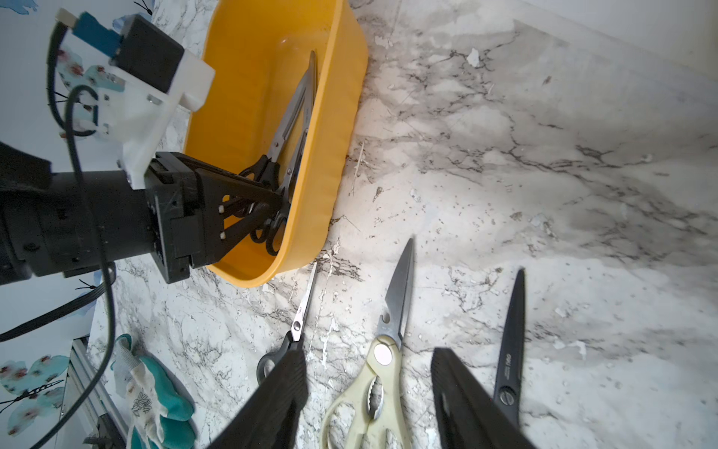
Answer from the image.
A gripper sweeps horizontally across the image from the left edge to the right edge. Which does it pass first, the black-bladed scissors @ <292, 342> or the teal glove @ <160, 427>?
The teal glove
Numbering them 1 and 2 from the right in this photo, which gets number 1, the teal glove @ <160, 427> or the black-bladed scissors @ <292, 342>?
The black-bladed scissors
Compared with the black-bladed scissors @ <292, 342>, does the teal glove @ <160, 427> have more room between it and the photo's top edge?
Yes
